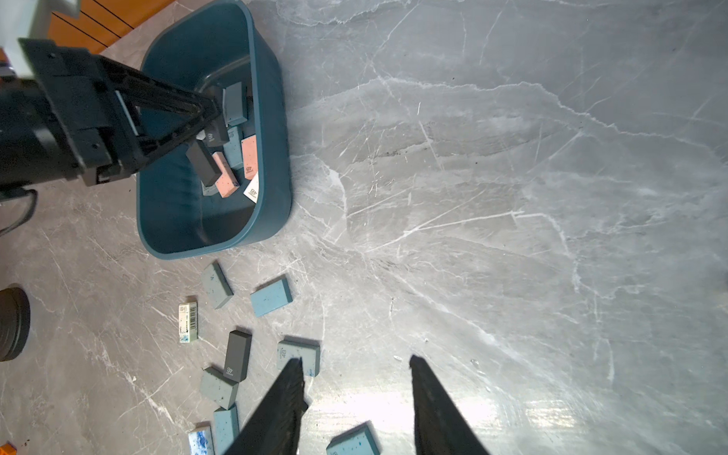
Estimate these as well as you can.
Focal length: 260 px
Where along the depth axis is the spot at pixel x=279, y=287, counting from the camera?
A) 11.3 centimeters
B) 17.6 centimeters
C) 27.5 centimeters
C
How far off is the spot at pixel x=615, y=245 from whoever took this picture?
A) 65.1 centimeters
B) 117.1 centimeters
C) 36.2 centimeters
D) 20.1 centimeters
D
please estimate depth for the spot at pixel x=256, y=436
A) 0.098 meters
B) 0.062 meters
B
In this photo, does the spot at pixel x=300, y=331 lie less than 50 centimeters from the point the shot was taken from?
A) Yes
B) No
A
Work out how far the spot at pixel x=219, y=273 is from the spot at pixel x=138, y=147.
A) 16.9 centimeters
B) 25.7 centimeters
A
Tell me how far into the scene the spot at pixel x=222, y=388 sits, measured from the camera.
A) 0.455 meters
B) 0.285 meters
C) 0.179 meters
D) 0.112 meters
B
